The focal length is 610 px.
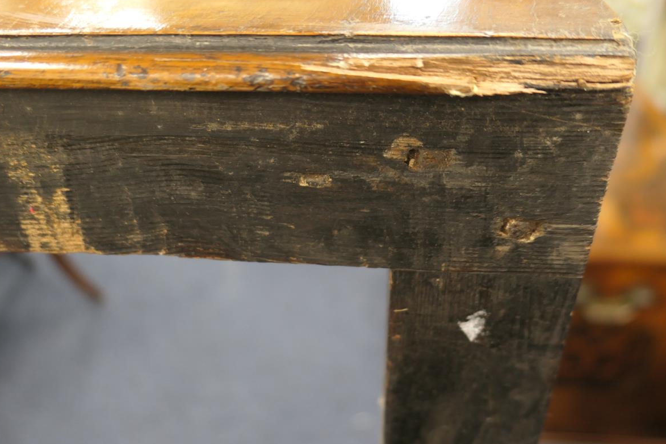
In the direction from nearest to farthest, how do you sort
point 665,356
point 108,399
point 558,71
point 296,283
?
point 558,71 < point 665,356 < point 108,399 < point 296,283

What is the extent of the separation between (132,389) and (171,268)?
17.8 inches

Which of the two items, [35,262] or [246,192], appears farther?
[35,262]

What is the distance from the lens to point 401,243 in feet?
1.02

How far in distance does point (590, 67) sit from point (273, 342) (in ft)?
4.56

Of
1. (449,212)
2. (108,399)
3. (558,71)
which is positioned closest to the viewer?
(558,71)

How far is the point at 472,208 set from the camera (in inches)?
11.5

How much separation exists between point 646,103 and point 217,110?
5.27 feet

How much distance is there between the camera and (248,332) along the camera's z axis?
160cm

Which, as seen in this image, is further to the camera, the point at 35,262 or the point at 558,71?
the point at 35,262

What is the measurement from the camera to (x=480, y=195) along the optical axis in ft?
0.94

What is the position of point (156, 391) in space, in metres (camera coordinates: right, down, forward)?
(-0.42, 0.41, 1.45)

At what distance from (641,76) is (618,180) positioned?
160 cm

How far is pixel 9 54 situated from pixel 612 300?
108 cm

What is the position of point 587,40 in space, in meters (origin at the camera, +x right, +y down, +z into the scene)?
(0.11, -0.08, 0.25)

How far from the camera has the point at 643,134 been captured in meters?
1.43

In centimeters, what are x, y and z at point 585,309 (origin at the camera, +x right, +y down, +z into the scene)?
(46, 16, 111)

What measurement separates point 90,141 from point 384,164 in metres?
0.14

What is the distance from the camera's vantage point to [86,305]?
172 centimetres

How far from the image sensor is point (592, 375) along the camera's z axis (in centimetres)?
120

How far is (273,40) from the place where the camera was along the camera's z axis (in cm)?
27

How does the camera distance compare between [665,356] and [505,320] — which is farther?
[665,356]

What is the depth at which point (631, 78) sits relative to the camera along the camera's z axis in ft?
0.81
